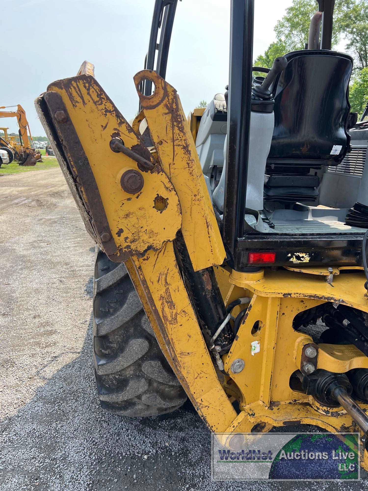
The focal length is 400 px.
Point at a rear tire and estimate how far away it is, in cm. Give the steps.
Pixel: (128, 349)
Endpoints: (97, 252), (149, 415)
Span in pixels = √((149 - 97)² + (415 - 252)²) = 171 px
Real span ≈ 94.3 cm
Distance from the camera = focal length × real span / span in pixels = 400 × 94.3 / 171 = 220.6 cm
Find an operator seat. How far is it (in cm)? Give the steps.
Pixel: (307, 123)
Endpoints: (289, 201), (324, 51)
Span in pixels = √((324 - 289)² + (201 - 51)²) = 154 px
Real span ≈ 86.8 cm
Distance from the camera = focal length × real span / span in pixels = 400 × 86.8 / 154 = 225.5 cm
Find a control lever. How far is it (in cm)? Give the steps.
Pixel: (270, 78)
Endpoints: (258, 96), (284, 57)
Span in pixels = √((284 - 258)² + (96 - 57)²) = 47 px
Real span ≈ 22.5 cm
Distance from the camera = focal length × real span / span in pixels = 400 × 22.5 / 47 = 191.5 cm
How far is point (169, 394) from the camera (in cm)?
225.2
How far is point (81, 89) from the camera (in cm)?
148.7
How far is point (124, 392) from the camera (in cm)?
219.5
